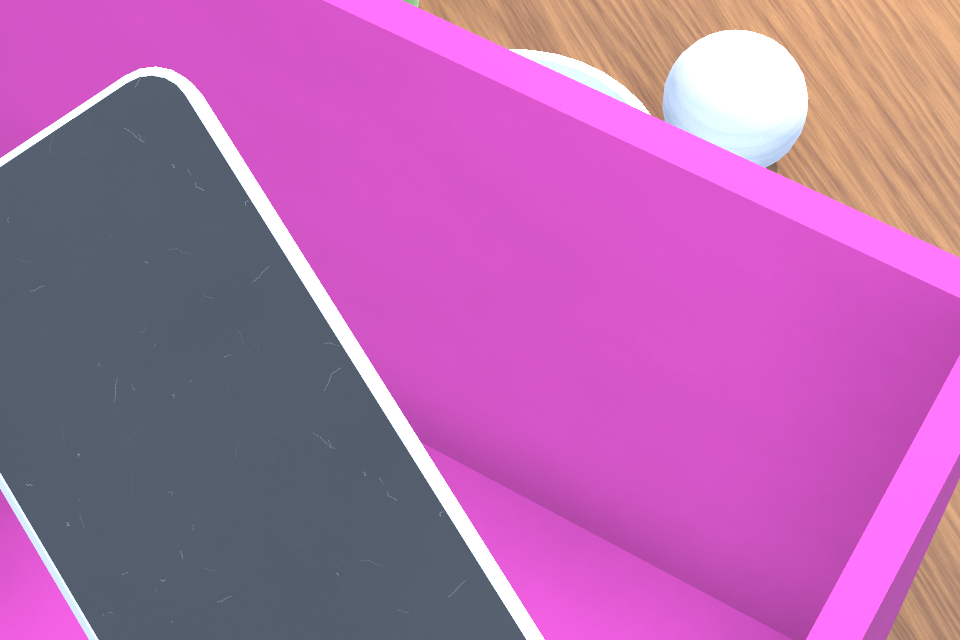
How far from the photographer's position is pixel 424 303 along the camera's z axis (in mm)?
440

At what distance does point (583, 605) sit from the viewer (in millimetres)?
480

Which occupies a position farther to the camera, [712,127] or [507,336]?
[712,127]

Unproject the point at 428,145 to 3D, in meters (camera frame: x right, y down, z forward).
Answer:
(-0.010, -0.034, 0.384)

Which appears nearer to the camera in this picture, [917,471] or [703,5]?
[917,471]

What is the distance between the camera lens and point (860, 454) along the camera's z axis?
0.39 metres

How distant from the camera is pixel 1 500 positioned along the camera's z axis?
0.50m

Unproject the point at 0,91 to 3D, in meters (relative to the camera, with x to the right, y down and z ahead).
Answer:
(-0.116, -0.055, 0.474)

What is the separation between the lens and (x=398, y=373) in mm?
477

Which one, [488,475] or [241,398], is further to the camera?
[488,475]

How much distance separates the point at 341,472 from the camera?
34.3cm

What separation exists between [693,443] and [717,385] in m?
0.03

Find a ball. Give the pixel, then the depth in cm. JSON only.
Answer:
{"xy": [738, 95], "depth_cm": 51.9}

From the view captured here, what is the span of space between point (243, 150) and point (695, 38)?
0.19 metres

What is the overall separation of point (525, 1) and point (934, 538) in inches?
7.97

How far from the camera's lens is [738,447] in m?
0.41

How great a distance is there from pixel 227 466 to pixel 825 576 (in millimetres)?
157

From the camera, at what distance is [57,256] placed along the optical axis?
1.157ft
